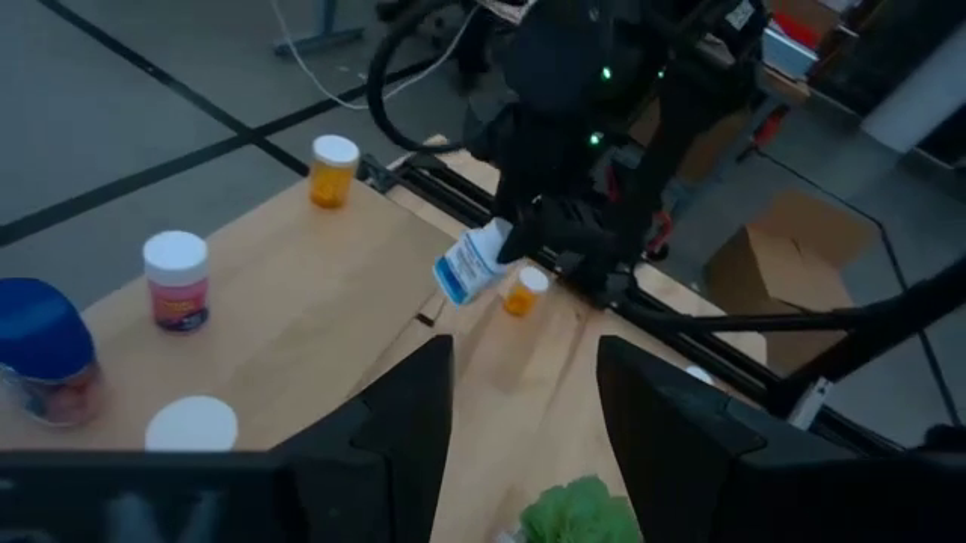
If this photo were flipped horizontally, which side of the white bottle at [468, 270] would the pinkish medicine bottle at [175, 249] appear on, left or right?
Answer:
Right
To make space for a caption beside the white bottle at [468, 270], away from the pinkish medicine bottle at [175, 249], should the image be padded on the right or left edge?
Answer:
Right
